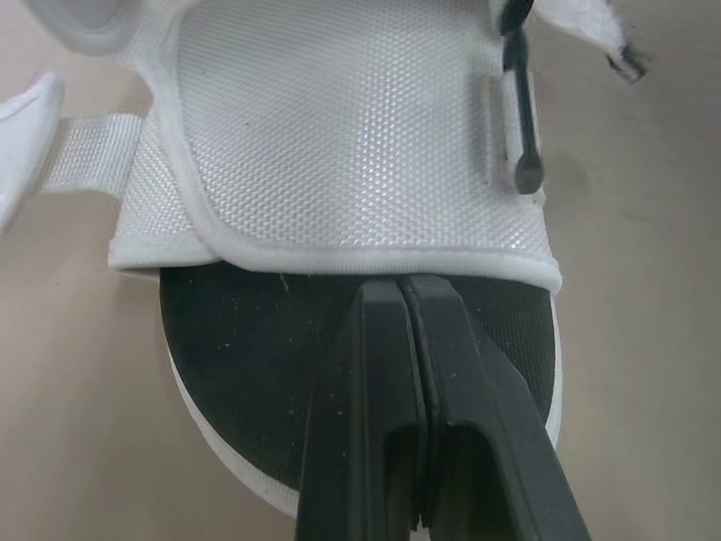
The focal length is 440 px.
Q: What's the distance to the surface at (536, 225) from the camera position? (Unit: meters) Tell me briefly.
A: It's about 0.103 m away.
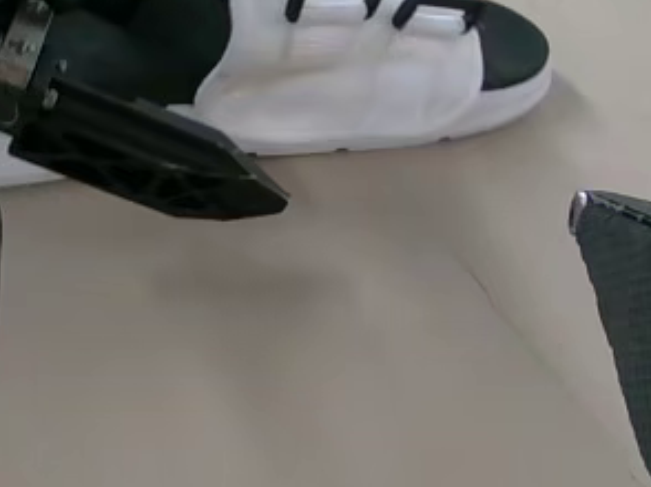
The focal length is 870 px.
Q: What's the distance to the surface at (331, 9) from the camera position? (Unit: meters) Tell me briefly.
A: It's about 0.260 m away.
